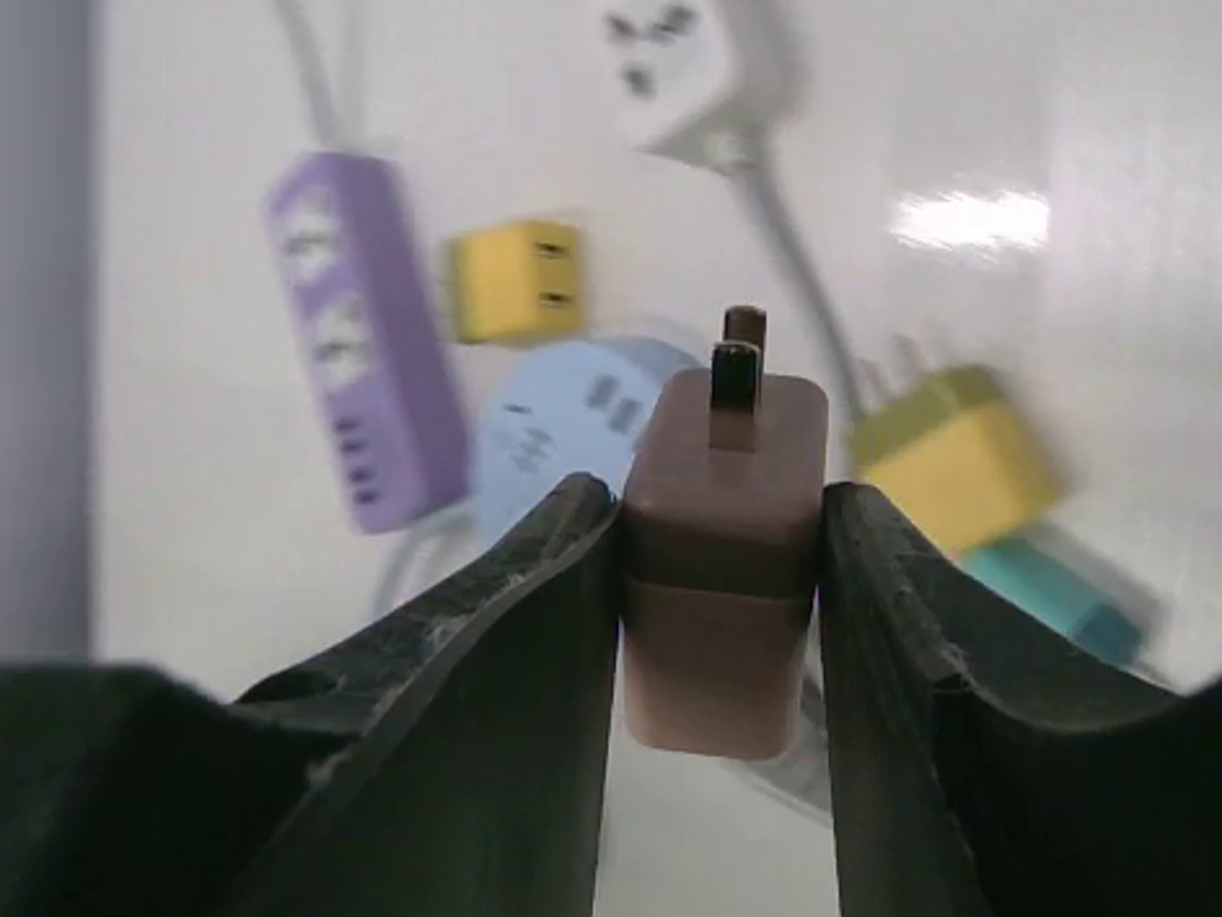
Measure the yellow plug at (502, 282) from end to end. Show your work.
Physical span ≈ 4.7 cm
Endpoints: (453, 285), (579, 279)
Span in the image = √((579 - 453)² + (285 - 279)²) = 126 px
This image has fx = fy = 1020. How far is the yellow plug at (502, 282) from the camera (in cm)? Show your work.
Depth = focal length × physical span / span in the image = 1020 × 4.7 / 126 = 38.0 cm
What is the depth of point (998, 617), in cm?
9.2
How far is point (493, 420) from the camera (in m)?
0.36
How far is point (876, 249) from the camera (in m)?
0.30
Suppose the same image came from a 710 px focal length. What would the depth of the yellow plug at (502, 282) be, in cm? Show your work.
Depth = focal length × physical span / span in the image = 710 × 4.7 / 126 = 26.5 cm
